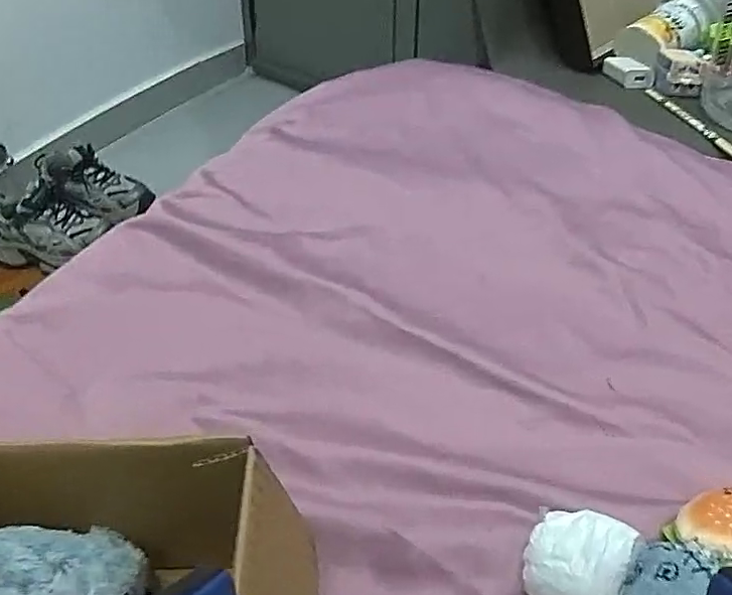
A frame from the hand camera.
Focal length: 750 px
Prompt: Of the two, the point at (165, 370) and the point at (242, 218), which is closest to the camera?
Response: the point at (165, 370)

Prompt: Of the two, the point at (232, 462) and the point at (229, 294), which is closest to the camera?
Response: the point at (232, 462)

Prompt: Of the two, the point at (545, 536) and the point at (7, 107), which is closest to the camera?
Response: the point at (545, 536)

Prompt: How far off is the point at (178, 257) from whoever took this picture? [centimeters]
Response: 49 cm

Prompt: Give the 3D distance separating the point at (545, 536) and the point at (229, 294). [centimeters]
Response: 25 cm

